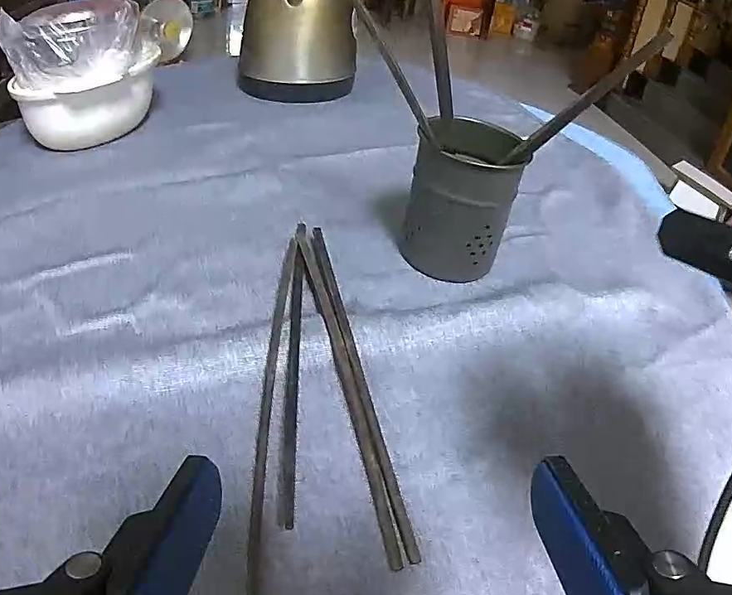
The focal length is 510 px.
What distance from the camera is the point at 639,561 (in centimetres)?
7.3

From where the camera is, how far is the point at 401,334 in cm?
32.9

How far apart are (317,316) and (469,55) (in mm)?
3492

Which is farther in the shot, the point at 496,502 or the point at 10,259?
the point at 10,259

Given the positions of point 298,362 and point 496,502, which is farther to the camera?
point 298,362

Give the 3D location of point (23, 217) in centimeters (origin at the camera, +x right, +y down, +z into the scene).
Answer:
(-31.3, -7.8, 38.7)

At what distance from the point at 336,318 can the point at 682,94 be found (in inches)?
129.38

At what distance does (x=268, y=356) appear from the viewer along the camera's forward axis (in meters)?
0.303

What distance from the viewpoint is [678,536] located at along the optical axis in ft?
0.783

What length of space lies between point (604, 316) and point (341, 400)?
22.3 centimetres

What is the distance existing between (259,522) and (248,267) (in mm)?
194

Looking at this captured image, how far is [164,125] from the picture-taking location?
21.29 inches

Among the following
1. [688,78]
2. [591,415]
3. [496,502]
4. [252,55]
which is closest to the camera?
[496,502]

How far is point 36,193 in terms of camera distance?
41.7 cm

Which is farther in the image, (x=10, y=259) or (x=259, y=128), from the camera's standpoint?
(x=259, y=128)

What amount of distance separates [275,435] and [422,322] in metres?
0.126

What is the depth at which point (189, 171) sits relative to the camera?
1.524 feet

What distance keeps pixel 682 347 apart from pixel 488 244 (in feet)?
0.607

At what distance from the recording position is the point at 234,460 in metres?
0.251

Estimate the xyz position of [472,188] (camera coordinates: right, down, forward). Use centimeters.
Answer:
(6.9, -7.2, 32.4)

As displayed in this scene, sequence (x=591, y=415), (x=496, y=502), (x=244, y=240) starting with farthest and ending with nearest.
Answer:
(x=244, y=240) → (x=591, y=415) → (x=496, y=502)

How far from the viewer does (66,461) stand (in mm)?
233

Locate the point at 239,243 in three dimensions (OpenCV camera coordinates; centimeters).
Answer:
(-9.8, -4.3, 38.5)
